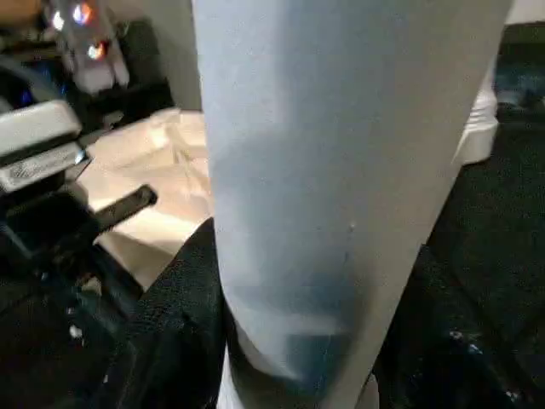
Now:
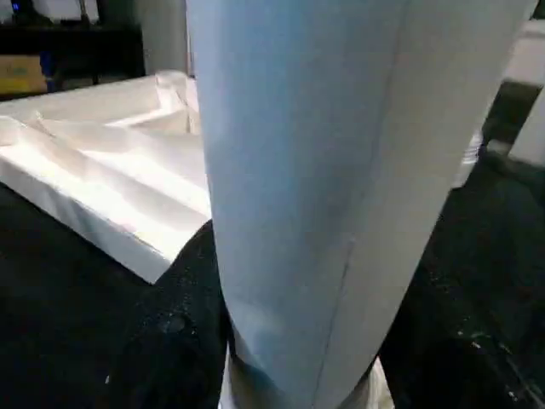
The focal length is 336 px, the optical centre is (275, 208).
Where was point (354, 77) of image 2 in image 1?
out of view
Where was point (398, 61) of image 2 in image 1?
out of view
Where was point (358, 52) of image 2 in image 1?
out of view
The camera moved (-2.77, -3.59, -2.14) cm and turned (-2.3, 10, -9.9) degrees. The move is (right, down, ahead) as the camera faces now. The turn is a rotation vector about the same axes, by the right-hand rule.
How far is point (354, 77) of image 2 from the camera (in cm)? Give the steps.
Same point in image 1: out of view, so can't triangulate
Depth by eye ~ 4.2 cm
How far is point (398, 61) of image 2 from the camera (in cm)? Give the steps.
Same point in image 1: out of view, so can't triangulate
Depth by eye ~ 4.1 cm
